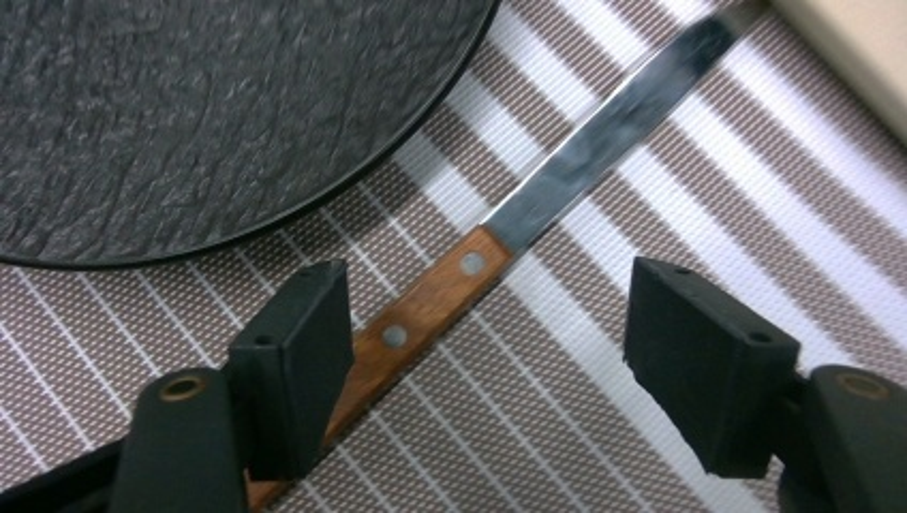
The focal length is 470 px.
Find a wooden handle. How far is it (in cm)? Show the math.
Position in the image: (392, 343)
Endpoints: (381, 313), (423, 354)
Span in the image = √((423 - 381)² + (354 - 313)²) = 59 px
Actual span ≈ 1.6 cm
Depth = focal length × actual span / span in the image = 470 × 1.6 / 59 = 12.7 cm
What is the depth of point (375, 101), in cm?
12.7
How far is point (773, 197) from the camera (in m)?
0.139
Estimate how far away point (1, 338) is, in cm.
13.6
